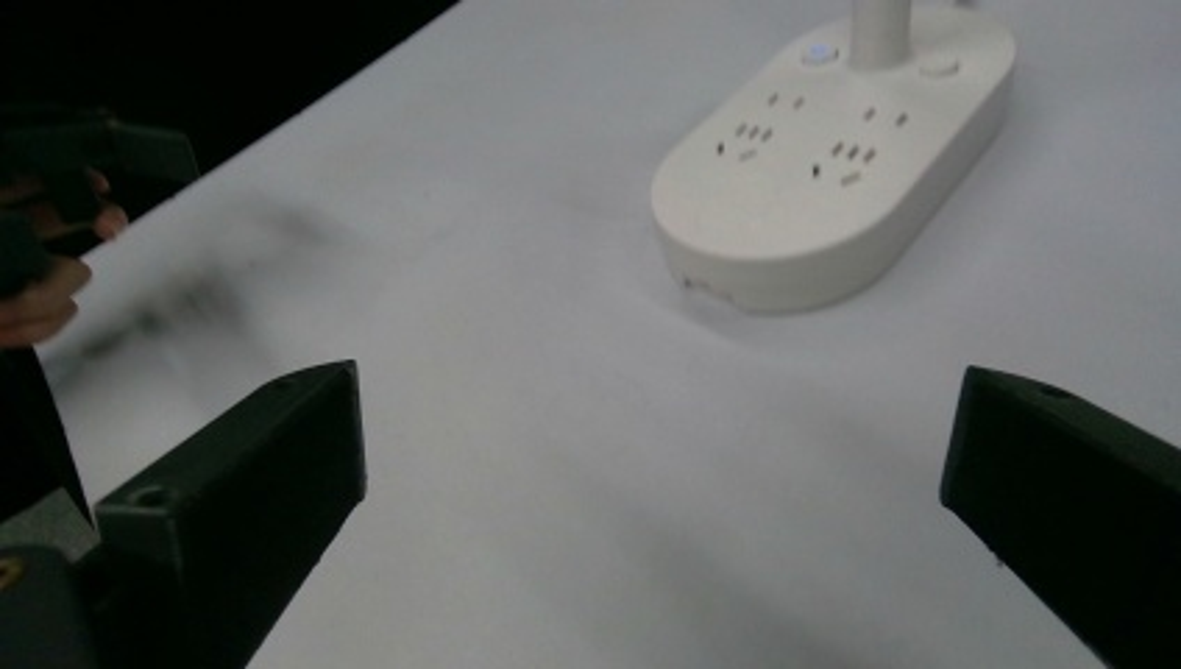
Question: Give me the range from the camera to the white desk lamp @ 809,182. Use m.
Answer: Roughly 0.22 meters.

